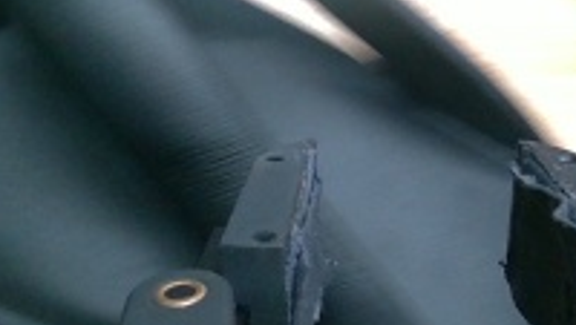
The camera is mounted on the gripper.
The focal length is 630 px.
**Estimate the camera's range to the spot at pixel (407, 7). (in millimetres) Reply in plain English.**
The range from the camera to the spot at pixel (407, 7) is 209 millimetres.

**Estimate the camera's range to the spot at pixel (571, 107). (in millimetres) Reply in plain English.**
The range from the camera to the spot at pixel (571, 107) is 227 millimetres.

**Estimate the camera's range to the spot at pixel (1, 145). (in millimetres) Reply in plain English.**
The range from the camera to the spot at pixel (1, 145) is 170 millimetres.

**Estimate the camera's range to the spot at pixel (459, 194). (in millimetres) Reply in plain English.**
The range from the camera to the spot at pixel (459, 194) is 195 millimetres.

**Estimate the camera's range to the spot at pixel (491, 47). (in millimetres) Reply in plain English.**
The range from the camera to the spot at pixel (491, 47) is 230 millimetres.

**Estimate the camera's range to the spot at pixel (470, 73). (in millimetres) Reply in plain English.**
The range from the camera to the spot at pixel (470, 73) is 209 millimetres.

